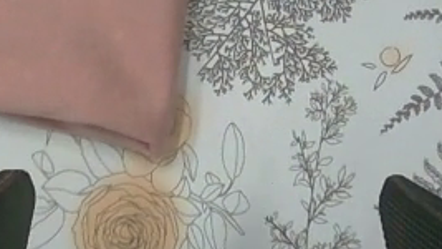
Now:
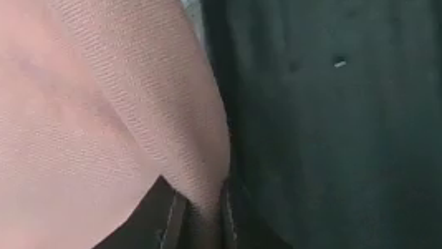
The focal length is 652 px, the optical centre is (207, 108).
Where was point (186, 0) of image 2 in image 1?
out of view
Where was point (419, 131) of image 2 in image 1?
out of view
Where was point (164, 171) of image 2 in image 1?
moved
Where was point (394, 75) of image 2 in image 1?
out of view
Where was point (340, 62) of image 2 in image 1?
out of view
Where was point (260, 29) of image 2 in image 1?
out of view
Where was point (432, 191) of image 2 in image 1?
out of view
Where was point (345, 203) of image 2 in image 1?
out of view
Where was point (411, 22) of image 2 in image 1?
out of view
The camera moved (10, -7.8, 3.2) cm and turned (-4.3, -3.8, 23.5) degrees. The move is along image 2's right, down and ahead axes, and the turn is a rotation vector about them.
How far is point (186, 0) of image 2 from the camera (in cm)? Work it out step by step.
Match in image 1: out of view, so can't triangulate
Depth by eye ≈ 19.3 cm
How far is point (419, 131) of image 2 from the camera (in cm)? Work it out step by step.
Match in image 1: out of view, so can't triangulate
Depth by eye ≈ 18.8 cm
